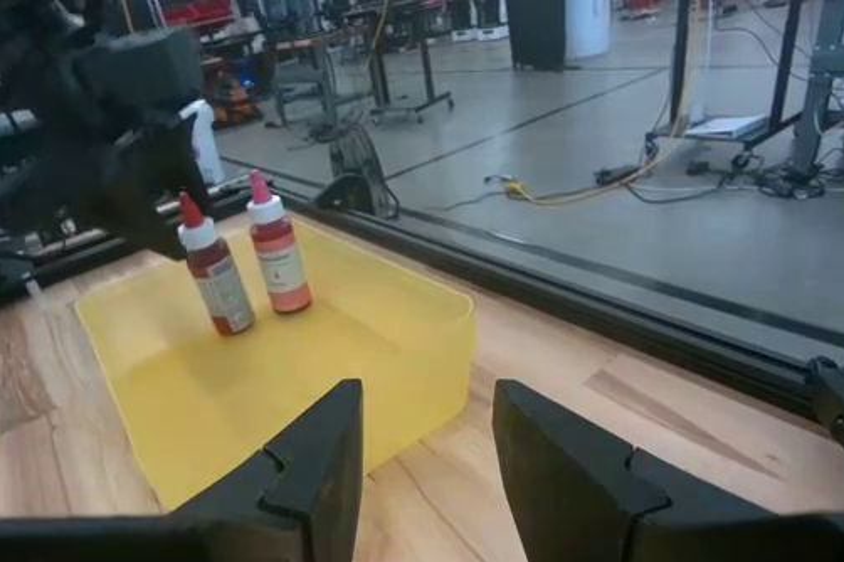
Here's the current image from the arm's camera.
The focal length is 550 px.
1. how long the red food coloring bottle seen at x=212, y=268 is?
117 millimeters
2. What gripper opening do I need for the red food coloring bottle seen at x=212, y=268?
33 millimeters
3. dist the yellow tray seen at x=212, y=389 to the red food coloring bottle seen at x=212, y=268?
93 millimeters
